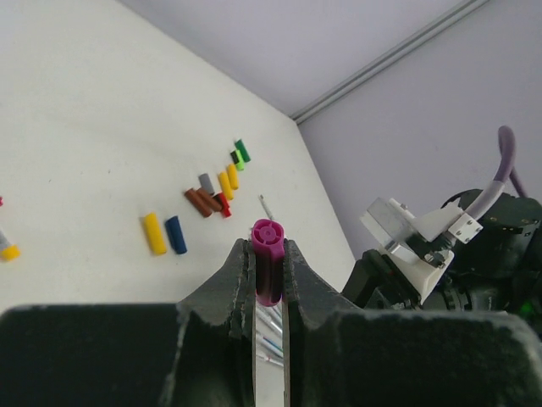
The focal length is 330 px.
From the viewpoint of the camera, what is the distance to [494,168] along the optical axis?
0.733 metres

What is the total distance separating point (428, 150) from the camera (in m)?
0.809

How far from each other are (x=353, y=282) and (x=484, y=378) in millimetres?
264

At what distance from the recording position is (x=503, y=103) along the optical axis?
736mm

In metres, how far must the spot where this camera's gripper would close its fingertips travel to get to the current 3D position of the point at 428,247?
0.127

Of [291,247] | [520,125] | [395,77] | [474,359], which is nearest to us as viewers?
[474,359]

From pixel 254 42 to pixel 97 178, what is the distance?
493 millimetres

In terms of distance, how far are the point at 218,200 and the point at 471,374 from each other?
1.397 feet

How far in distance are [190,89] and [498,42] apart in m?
0.710

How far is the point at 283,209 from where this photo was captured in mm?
621

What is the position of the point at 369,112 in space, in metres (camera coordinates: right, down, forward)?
(0.265, -0.255, 0.893)

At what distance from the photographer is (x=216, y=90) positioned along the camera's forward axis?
2.041 feet

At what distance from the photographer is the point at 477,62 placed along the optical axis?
771mm

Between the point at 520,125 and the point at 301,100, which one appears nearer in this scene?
the point at 520,125

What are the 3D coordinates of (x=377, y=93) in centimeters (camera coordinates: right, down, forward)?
(28.4, -30.4, 88.8)

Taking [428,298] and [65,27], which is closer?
[428,298]

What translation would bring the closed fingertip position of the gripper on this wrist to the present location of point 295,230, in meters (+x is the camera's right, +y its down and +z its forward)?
(0.046, 0.025, 0.472)

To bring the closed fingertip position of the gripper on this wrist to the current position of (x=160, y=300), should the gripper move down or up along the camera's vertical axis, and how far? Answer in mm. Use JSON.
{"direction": "down", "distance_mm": 69}

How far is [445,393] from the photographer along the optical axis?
0.029 meters

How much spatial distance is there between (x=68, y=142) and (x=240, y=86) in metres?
0.490

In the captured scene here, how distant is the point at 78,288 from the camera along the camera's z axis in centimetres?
25.2

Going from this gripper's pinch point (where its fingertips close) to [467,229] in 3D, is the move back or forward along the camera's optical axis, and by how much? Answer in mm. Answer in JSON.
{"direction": "forward", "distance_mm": 63}

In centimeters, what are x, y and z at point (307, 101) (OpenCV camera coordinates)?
(10.3, -29.8, 93.8)

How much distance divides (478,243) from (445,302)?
0.056m

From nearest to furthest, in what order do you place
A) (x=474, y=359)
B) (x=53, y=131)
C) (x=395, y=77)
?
(x=474, y=359) → (x=53, y=131) → (x=395, y=77)

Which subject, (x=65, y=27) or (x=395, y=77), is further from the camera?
(x=395, y=77)

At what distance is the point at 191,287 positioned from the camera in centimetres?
34.8
